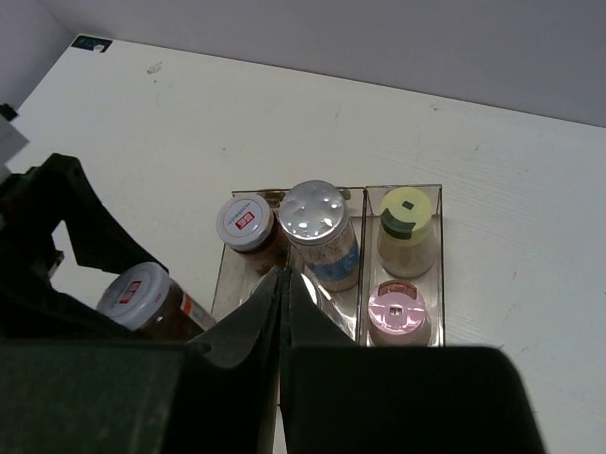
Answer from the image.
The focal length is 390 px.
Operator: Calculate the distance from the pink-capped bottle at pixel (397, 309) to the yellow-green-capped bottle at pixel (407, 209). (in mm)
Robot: That's roughly 92 millimeters.
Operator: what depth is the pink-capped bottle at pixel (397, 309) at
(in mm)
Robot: It's about 316 millimeters away.
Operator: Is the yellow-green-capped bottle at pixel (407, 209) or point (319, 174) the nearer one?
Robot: The yellow-green-capped bottle at pixel (407, 209).
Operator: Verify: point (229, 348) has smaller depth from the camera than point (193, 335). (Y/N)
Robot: Y
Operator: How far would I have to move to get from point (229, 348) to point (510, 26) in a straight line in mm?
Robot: Roughly 461 millimeters.
